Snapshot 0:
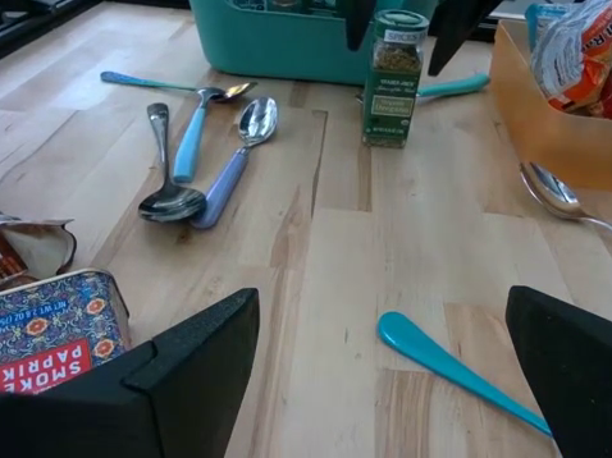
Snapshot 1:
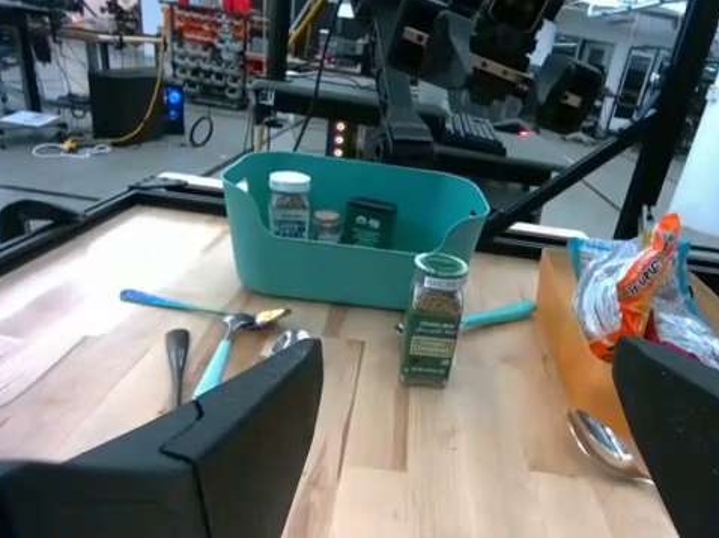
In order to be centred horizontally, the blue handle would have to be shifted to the left.
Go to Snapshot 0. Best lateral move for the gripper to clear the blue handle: left.
